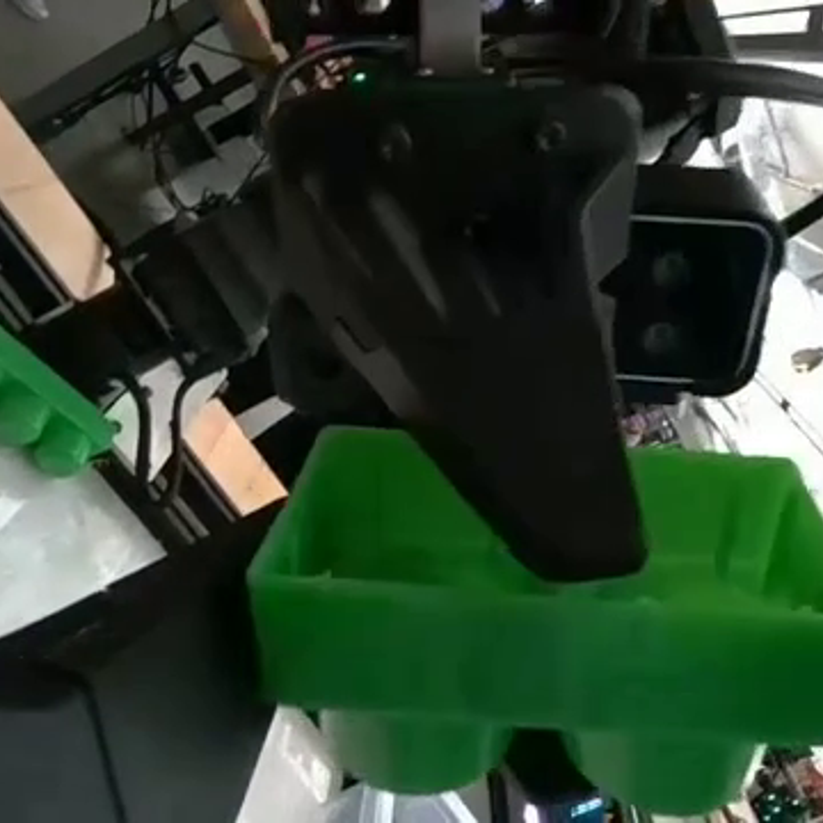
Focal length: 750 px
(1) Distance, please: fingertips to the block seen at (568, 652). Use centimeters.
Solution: Something like 3.2 cm.
